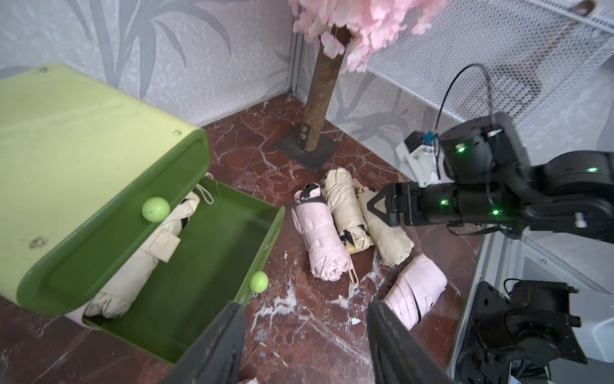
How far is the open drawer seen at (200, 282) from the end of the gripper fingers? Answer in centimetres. ~24.0 cm.
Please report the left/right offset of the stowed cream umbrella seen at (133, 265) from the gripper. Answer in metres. Left: 0.191 m.
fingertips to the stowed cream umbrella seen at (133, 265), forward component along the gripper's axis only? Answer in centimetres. ~11.5 cm.
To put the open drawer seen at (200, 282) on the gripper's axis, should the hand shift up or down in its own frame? Down.
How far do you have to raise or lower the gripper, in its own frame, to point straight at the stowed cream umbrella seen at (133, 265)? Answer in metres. Down: 0.088 m.
